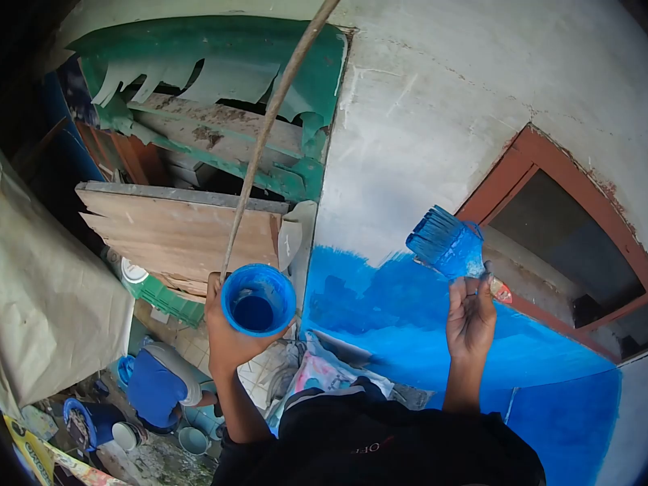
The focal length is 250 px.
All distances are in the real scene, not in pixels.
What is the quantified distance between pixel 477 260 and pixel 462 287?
0.049 meters

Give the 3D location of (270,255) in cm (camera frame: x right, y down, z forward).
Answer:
(-15.5, 3.7, 71.0)

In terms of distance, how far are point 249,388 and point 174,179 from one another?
1926 millimetres

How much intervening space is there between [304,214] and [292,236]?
62 mm

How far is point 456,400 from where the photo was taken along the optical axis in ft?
0.981

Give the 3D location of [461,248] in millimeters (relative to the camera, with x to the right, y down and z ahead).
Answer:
(163, 6, 263)

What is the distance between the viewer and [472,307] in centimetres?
30.5

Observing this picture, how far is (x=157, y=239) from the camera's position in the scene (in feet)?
2.346

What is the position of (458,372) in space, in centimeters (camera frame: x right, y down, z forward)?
(19.7, 19.2, 29.1)

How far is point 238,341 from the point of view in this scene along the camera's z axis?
283mm

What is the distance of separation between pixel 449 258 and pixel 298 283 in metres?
0.758

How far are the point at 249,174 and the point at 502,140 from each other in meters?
0.303

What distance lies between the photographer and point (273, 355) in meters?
2.221

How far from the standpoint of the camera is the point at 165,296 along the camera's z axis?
1.660 m

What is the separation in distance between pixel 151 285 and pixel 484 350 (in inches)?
74.47

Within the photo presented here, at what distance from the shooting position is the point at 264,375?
6.952ft

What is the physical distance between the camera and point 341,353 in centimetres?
184.6

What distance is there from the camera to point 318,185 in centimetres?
47.7
